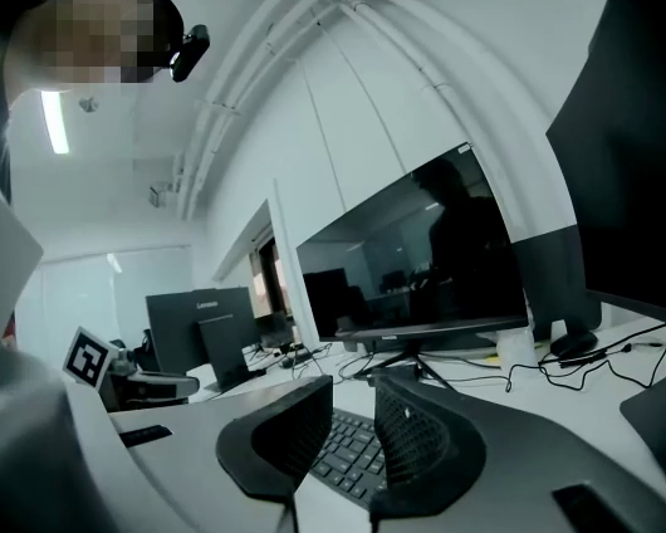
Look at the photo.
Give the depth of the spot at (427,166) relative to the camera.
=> 13.8 inches
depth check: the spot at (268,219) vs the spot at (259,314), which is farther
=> the spot at (259,314)
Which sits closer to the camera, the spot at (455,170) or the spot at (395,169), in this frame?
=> the spot at (455,170)
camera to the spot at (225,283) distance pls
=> 110.8 inches
